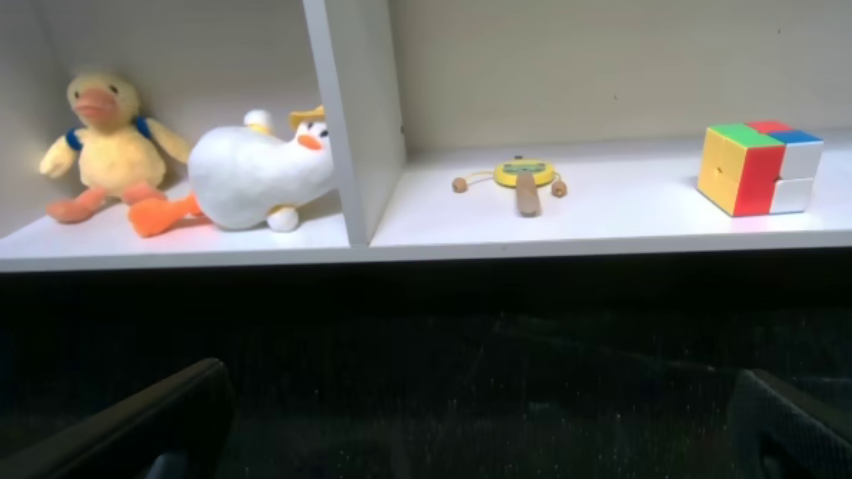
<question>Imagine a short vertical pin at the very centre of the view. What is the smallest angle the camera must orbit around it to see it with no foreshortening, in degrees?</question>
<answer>29</answer>
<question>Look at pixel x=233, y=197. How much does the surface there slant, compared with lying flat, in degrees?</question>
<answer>87</answer>
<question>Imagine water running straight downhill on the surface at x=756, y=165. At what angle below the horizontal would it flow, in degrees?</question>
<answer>89</answer>
